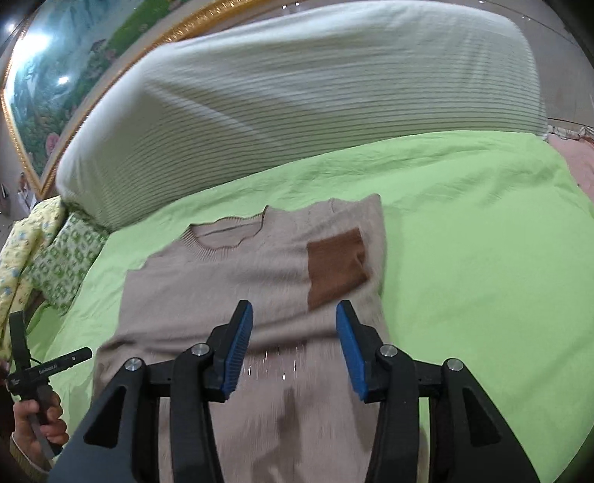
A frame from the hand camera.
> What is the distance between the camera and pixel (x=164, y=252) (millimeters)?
392
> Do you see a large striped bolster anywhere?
Yep
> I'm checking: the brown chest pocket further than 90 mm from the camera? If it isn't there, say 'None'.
Yep
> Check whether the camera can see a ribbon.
Nope
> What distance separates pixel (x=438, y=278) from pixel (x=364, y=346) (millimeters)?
155
